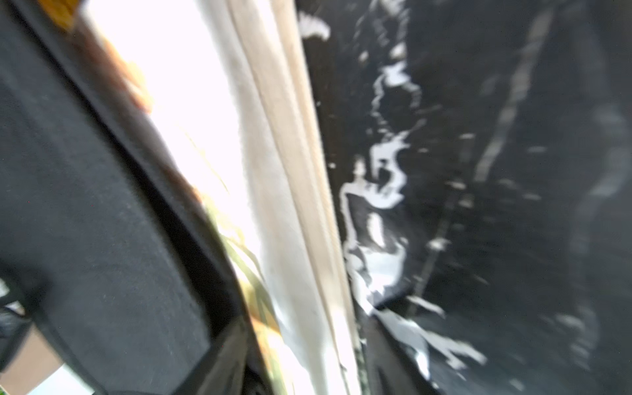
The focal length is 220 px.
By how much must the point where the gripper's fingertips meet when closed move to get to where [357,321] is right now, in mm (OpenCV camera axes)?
(21, -2, 1)

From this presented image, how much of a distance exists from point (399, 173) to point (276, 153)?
4.0cm

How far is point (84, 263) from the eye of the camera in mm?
123

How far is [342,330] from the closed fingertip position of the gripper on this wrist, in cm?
1.5

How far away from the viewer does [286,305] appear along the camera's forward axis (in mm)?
93

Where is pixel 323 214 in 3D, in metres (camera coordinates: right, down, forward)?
(0.006, 0.005, 0.080)

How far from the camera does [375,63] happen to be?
0.202 feet

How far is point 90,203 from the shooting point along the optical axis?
0.098m

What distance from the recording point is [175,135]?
8.1 cm

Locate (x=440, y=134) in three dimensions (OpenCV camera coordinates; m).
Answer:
(0.036, -0.017, 0.060)

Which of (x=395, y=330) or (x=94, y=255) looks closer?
(x=395, y=330)

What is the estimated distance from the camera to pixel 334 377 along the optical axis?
0.350 feet

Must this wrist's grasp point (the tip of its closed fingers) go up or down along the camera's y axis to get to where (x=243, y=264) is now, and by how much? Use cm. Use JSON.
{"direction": "up", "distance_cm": 2.5}

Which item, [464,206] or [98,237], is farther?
[98,237]

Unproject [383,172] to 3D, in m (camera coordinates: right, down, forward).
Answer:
(0.025, -0.008, 0.071)

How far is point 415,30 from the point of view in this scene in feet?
0.181

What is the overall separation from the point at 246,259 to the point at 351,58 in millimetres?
78

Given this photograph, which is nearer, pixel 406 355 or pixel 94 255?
pixel 406 355

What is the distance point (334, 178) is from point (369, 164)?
0.013 m

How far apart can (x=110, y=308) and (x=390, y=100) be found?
18.2 cm

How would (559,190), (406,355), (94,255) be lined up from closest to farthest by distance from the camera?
(559,190) < (406,355) < (94,255)

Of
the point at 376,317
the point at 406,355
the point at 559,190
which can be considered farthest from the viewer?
the point at 376,317

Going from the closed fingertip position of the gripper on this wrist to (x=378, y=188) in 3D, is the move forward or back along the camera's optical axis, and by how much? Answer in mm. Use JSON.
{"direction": "back", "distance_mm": 22}

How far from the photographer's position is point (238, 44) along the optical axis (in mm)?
64

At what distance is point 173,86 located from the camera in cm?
7.2

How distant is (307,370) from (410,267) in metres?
0.072

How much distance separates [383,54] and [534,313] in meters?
0.082
